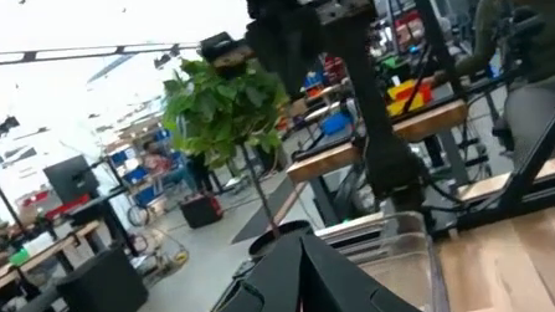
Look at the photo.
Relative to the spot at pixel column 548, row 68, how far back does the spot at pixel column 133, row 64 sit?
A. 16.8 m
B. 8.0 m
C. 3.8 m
C. 3.8 m
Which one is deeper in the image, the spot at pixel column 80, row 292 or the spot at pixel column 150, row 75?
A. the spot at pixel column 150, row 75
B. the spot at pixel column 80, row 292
A. the spot at pixel column 150, row 75
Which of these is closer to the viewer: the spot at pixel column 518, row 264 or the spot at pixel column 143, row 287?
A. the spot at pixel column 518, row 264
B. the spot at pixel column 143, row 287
A. the spot at pixel column 518, row 264
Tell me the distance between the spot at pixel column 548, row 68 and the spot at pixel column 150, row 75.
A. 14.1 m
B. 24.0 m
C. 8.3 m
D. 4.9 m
D. 4.9 m
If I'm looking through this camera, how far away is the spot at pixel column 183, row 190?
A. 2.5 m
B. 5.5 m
B. 5.5 m
